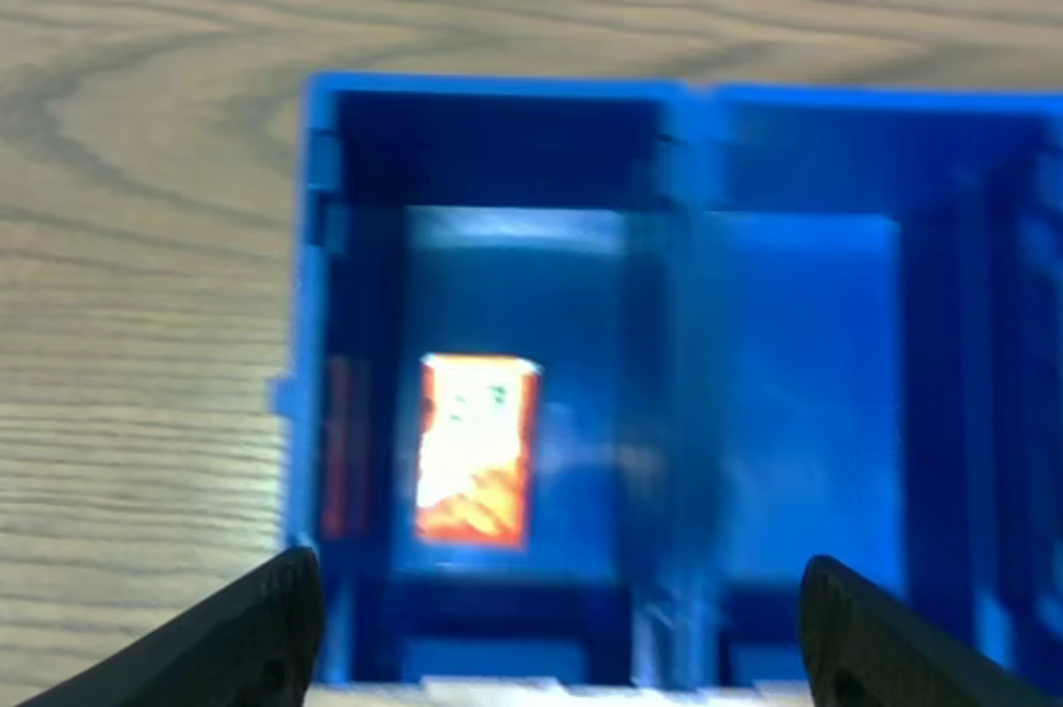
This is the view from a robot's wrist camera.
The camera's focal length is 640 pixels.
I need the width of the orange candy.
3.9 centimeters
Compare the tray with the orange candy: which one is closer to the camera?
the tray
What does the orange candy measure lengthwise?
6.5 centimeters
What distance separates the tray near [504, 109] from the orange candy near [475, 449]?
11.2 centimeters
